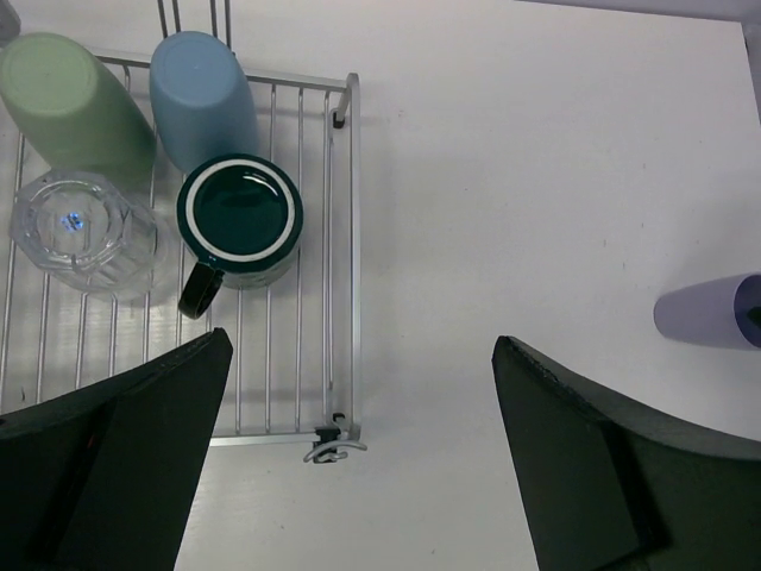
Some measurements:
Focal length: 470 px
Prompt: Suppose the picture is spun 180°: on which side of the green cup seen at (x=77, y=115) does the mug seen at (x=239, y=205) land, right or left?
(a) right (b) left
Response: b

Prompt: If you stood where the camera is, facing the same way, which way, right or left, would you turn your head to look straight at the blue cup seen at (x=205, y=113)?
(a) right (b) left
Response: b

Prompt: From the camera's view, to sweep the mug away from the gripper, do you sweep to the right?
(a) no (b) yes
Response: a

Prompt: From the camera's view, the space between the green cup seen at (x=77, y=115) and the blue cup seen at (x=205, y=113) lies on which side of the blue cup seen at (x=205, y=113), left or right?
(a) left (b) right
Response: a

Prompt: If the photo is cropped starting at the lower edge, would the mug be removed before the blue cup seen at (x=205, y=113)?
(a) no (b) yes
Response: b

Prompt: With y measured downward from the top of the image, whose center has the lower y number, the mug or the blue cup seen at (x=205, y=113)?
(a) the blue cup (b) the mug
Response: a

